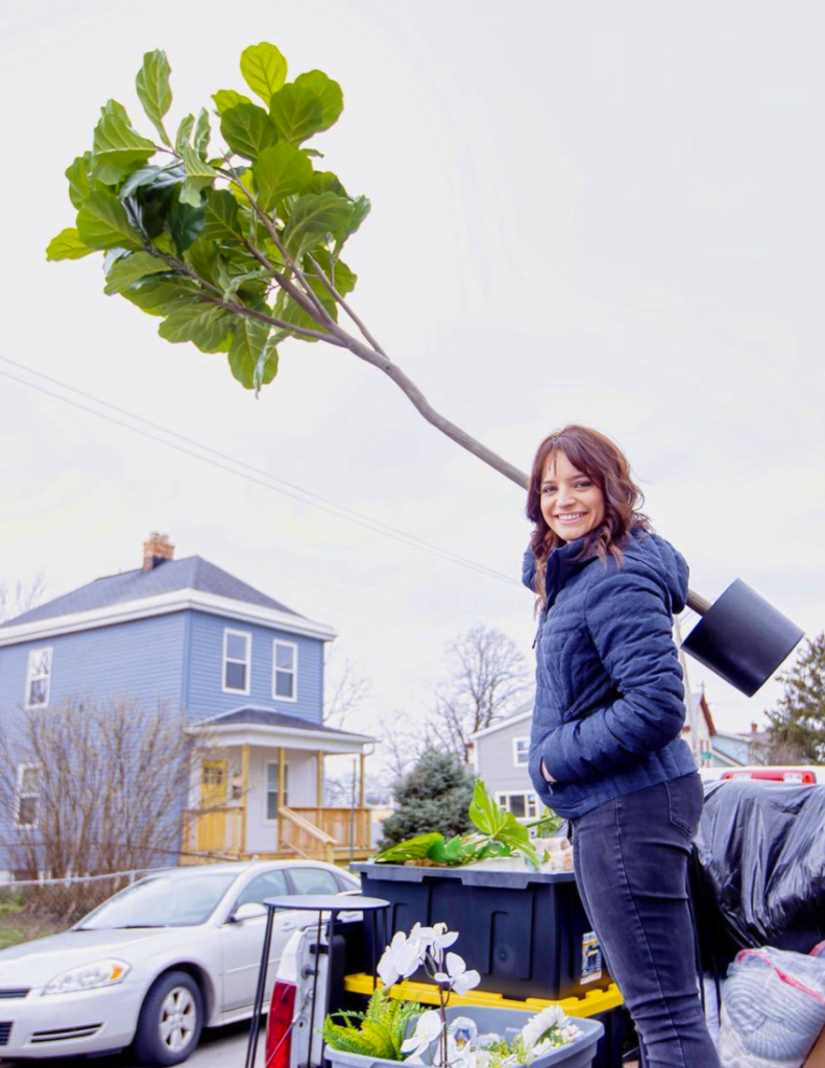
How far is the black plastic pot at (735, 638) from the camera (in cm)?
194.5
